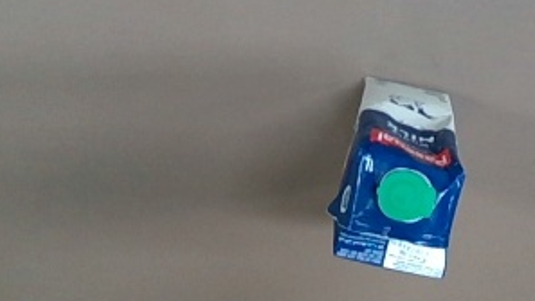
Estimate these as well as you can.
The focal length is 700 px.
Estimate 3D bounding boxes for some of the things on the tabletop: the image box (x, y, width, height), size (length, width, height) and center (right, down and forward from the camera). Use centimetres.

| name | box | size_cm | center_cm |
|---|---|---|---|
| blue milk carton | [328, 78, 137, 200] | [8.9, 7.5, 20.8] | [9.4, 0.4, 51.5] |

